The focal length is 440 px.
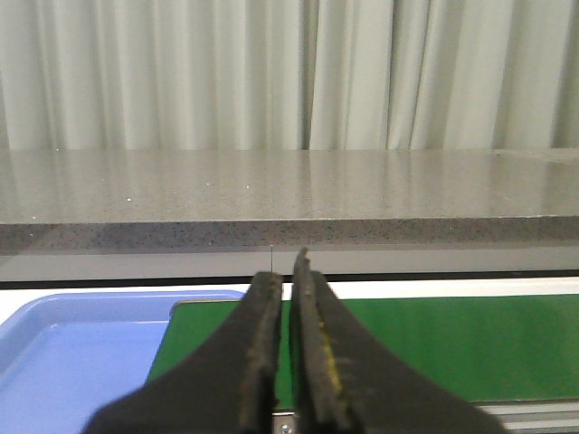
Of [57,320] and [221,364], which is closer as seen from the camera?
[221,364]

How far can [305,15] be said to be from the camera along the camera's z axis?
1.132 meters

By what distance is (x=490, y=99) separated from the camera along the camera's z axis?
1.199 meters

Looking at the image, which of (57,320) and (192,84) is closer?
(57,320)

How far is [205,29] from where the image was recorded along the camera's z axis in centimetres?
113.5

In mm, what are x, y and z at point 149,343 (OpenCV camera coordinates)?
(-153, 160, 487)

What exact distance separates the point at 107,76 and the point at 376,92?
2.334ft

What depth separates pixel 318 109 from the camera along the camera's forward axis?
119.1cm

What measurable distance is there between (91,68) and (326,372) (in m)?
1.267

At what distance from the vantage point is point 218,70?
117.4cm

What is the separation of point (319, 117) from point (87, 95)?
2.022 ft

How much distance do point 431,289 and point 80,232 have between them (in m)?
0.481

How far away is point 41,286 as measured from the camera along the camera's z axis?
625mm

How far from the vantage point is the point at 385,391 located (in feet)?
0.214

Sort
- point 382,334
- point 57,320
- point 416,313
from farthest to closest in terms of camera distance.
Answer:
point 57,320, point 416,313, point 382,334

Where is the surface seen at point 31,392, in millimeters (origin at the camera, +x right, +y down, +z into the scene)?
(-238, 180, 410)

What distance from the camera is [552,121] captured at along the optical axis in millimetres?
1211

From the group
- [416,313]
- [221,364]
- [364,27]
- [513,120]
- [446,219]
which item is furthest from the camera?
[513,120]

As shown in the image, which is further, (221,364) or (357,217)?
(357,217)

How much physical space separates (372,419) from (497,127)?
1.316 meters

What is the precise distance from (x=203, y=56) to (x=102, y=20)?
26.9 cm

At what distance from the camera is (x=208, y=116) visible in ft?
3.930

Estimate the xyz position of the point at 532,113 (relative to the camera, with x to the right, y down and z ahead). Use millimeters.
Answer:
(670, -231, 1239)
